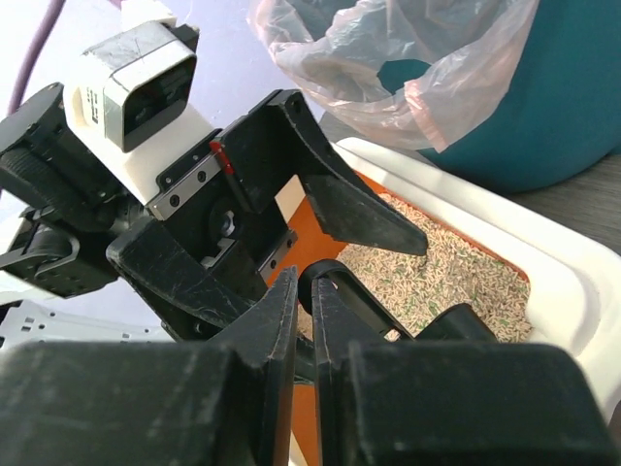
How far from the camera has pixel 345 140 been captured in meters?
0.46

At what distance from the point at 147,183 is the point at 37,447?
0.549ft

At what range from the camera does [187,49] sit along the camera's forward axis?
0.16m

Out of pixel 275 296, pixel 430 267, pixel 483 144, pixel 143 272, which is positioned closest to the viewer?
pixel 275 296

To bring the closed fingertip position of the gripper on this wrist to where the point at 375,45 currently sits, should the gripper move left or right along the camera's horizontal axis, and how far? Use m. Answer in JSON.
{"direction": "right", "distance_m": 0.036}

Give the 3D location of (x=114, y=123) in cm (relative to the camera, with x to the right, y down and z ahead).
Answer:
(-8.3, -4.6, 15.9)

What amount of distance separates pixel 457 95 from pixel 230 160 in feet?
0.42

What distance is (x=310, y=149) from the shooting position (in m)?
0.22

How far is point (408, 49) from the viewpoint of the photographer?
198 millimetres

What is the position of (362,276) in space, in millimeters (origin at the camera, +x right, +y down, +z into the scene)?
(64, 56, 485)

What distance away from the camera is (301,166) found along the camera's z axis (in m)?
0.23

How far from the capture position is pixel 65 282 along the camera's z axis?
0.888 feet

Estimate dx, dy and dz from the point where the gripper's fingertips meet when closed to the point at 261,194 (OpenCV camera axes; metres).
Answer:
(-0.026, -0.040, 0.069)

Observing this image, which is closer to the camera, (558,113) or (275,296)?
(275,296)

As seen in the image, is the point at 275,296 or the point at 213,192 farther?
the point at 213,192

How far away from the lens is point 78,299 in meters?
0.75

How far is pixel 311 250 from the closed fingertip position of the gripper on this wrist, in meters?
0.37

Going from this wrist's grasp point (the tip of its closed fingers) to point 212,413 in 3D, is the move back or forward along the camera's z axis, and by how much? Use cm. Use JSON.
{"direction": "back", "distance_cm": 11.1}

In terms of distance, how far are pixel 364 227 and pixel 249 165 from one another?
0.08 meters

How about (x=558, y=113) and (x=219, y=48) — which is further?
(x=219, y=48)

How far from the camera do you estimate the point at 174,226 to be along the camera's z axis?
187 millimetres

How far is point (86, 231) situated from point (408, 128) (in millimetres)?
213

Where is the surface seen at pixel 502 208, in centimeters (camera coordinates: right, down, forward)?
(13.5, -1.7, 26.9)

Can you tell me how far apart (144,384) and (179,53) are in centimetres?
15.8

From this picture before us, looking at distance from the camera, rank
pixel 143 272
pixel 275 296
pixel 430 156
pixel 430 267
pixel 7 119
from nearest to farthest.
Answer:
pixel 275 296, pixel 143 272, pixel 7 119, pixel 430 156, pixel 430 267

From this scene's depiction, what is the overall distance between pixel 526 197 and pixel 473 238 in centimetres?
16.9

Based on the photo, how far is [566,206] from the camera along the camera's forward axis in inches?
13.66
